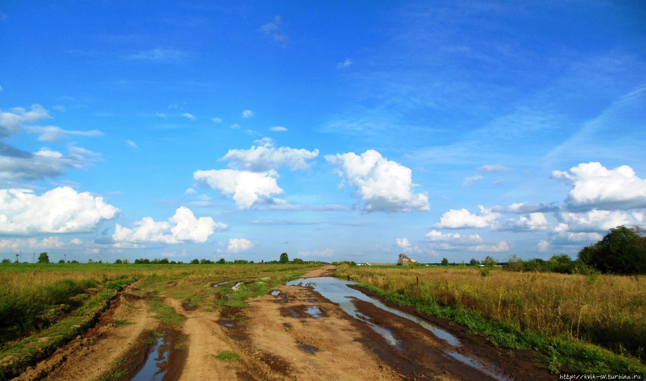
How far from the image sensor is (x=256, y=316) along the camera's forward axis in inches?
607

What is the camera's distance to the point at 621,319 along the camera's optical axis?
31.8 feet

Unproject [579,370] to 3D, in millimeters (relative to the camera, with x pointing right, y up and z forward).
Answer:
(6439, -4508, 7910)

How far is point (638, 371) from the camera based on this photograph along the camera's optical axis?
7.26 m

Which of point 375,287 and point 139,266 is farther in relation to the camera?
point 139,266

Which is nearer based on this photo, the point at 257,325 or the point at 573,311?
the point at 573,311

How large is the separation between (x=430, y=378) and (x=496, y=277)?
19726 millimetres

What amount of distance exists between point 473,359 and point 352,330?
15.8 ft

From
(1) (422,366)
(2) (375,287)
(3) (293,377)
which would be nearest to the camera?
(3) (293,377)

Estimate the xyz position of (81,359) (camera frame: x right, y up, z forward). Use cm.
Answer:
(-637, -445, 832)

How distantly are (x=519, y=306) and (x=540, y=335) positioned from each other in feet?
10.2

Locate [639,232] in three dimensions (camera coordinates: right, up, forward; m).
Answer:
(35.60, -4.72, 35.50)

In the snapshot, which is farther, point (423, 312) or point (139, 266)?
point (139, 266)

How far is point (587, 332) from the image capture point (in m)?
10.2

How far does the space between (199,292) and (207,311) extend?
9796mm

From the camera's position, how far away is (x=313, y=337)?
36.9 feet

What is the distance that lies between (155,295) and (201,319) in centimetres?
1192

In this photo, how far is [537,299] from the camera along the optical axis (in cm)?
1366

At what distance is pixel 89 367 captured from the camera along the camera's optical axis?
7.72 metres

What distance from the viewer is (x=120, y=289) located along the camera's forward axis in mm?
26531

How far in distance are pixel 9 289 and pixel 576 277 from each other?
109 feet

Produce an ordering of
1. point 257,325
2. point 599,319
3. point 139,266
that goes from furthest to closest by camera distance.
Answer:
1. point 139,266
2. point 257,325
3. point 599,319

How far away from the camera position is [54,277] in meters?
20.7
